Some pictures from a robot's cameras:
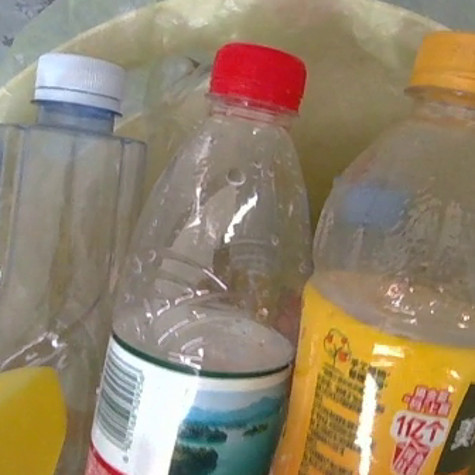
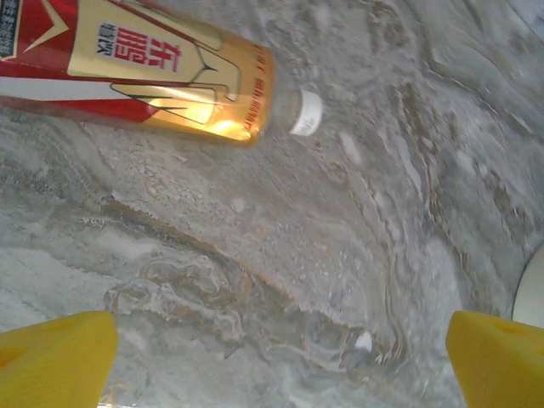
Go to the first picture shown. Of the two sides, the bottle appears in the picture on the right.
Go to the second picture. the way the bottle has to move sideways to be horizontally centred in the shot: right.
